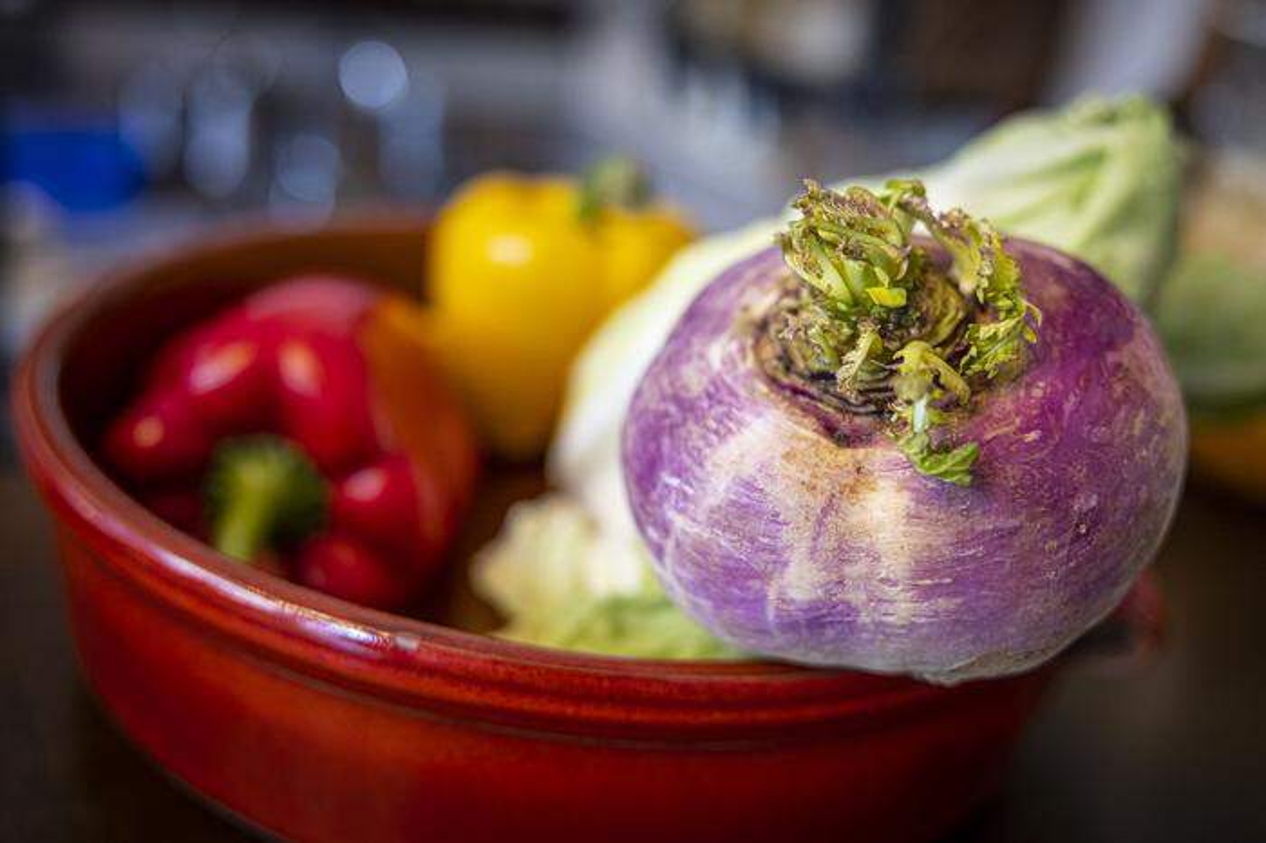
the red bell pepper seen at (321, 444) aperture needed (meters) = 0.087
width of the purple turnip seen at (905, 444) (meters) = 0.103
3D distance between the bowl rim seen at (373, 632) and the red pepper stem seen at (263, 496) (meters) = 0.109
the red pepper stem seen at (263, 496) camera depth (meters) = 0.461
